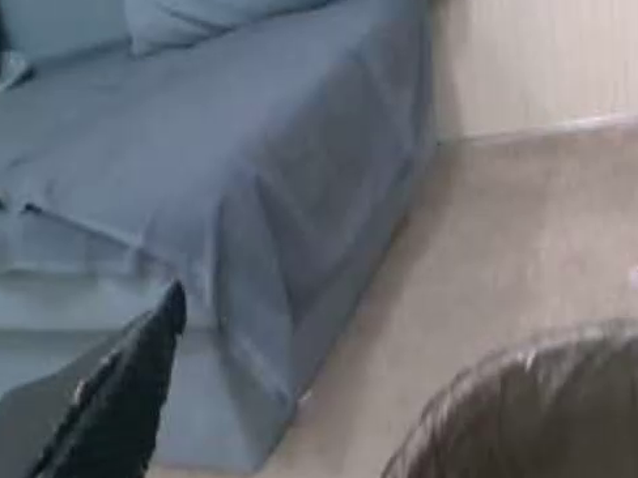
Input: Given pixel [402, 150] and pixel [518, 54], return the one farther from the camera.
Output: Pixel [518, 54] is further.
Input: Distance from camera to pixel [41, 107]: does it exceed 250 cm?
Output: No.
Input: Distance of pixel [175, 195] from the lens, in cm?
Output: Roughly 66.5 cm.
Input: How much distance separates the camera from pixel [259, 33], in cm?
Output: Depth: 115.1 cm.
Input: Please compute the straight-line distance between pixel [596, 195] and pixel [402, 150]. [cm]
Output: Approximately 33.6 cm.
Input: What's the distance to pixel [596, 195] from the camera position, in cm?
Output: It's about 104.2 cm away.
Input: Is pixel [306, 345] in excess of 41 cm from the lens?
Output: Yes.
